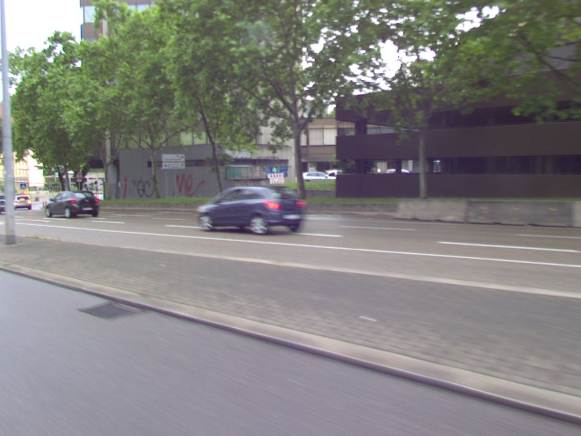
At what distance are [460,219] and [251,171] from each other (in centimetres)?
2805

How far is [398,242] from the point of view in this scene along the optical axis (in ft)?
40.0

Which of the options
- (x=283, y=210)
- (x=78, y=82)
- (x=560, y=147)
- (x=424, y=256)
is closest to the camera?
(x=424, y=256)

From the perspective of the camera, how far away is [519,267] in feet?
25.5

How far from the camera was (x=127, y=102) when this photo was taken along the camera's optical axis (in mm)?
33307

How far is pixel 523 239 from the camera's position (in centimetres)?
1217

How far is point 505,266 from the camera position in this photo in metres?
7.89

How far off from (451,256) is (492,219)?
348 inches

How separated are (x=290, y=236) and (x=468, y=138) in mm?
17308

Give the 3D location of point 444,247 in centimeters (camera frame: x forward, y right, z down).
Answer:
(1071, 336, 61)

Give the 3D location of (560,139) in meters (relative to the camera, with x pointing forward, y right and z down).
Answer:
(24.22, 13.55, -3.81)

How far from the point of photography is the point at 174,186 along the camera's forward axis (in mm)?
46910

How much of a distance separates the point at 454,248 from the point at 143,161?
145 feet

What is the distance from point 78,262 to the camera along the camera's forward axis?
30.7 ft

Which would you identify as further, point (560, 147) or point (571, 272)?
point (560, 147)

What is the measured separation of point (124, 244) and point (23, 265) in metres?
3.16

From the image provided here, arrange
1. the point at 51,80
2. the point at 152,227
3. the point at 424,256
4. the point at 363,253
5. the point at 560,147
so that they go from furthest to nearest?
the point at 51,80
the point at 560,147
the point at 152,227
the point at 363,253
the point at 424,256

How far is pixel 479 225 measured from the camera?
16505 mm

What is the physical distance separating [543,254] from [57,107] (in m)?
34.7

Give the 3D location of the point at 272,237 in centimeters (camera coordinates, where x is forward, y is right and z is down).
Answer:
(1379, -50, 53)

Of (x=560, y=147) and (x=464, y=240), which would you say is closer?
(x=464, y=240)

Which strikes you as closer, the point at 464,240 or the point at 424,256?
the point at 424,256

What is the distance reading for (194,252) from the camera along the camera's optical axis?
10.6 m
